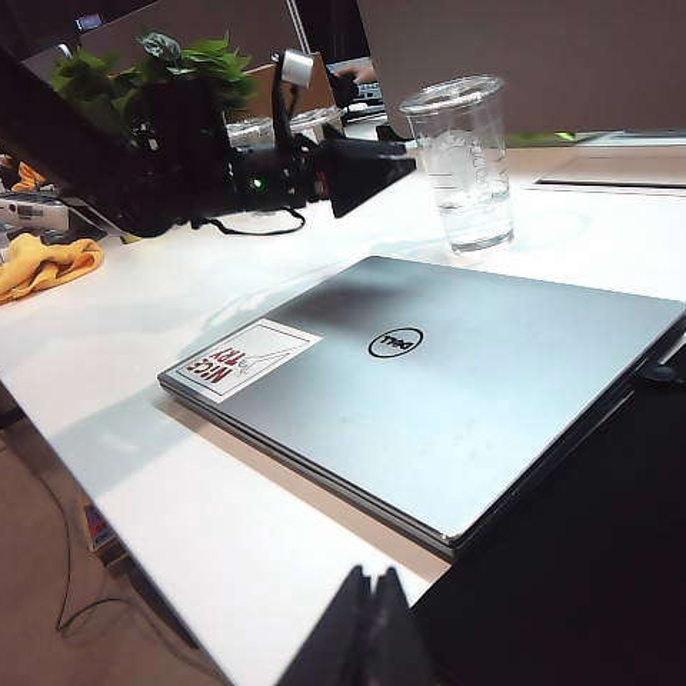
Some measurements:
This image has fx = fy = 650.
<question>The laptop @ [423, 389]: nearer than 70 cm to the end effector's fingertips?
A: No
B: Yes</question>
<answer>B</answer>
<question>How deep is the Dell logo @ [395, 342] relative to the fingertips, in the gripper's pointing direction?
A: 32.5 cm
B: 59.7 cm</question>
<answer>A</answer>
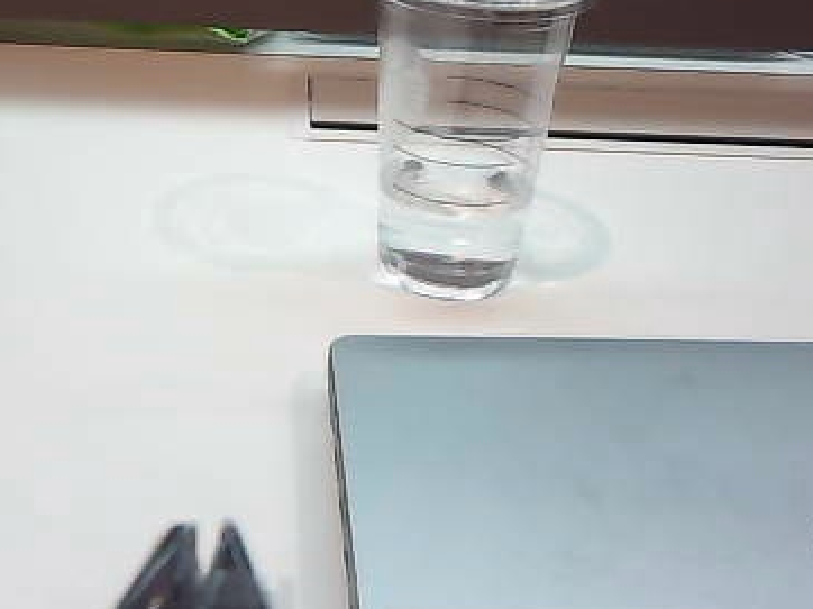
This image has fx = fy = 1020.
<question>The cup @ [477, 14]: nearer than 15 cm to the end effector's fingertips?
A: Yes
B: No</question>
<answer>B</answer>
<question>How deep is the laptop @ [751, 515] relative to the fingertips, in the gripper's pointing direction?
A: 16.1 cm
B: 2.1 cm
C: 4.1 cm
D: 8.1 cm</question>
<answer>A</answer>
